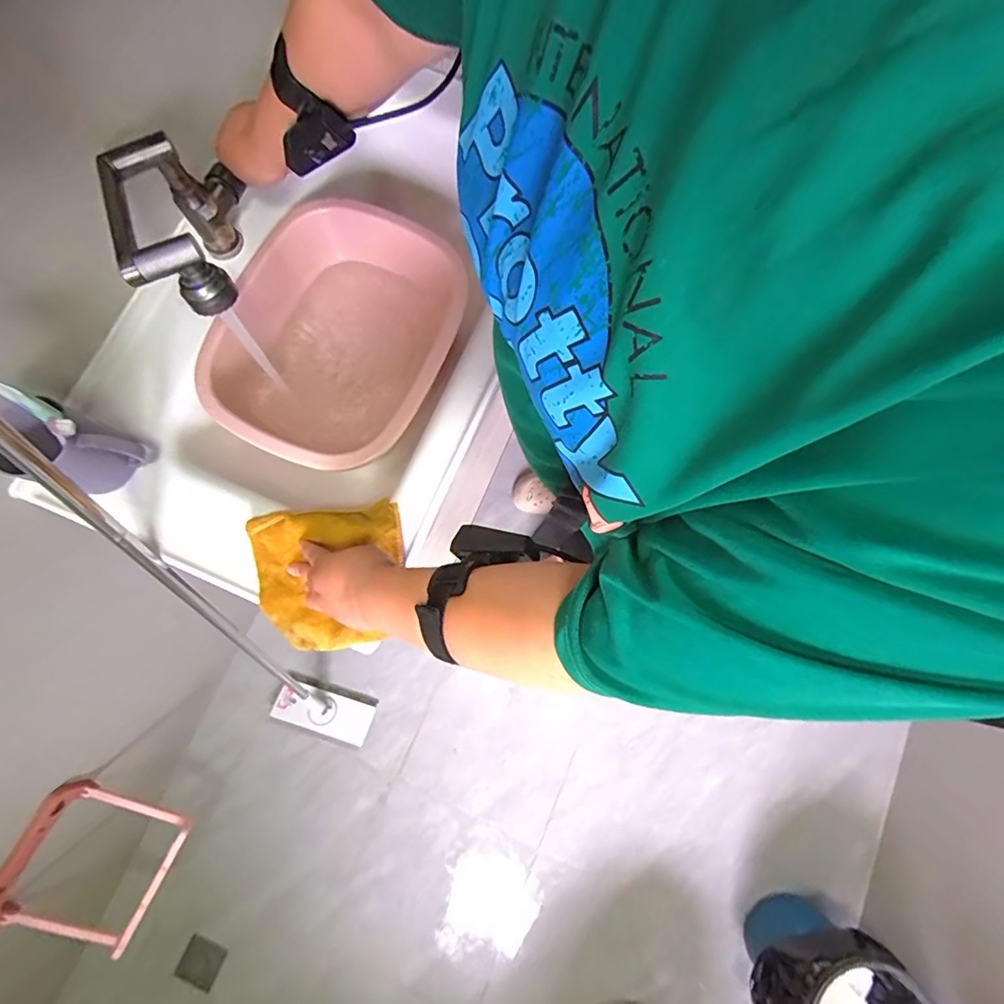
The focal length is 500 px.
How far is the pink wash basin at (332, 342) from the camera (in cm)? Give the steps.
Edge pixels: (399, 215), (268, 452)
Actual size: about 37.7 cm
Size in pixels = sqrt((399 - 268)^2 + (452 - 215)^2) = 271 px
Distance = focal length * actual size / size in pixels = 500 * 37.7 / 271 = 69.6 cm
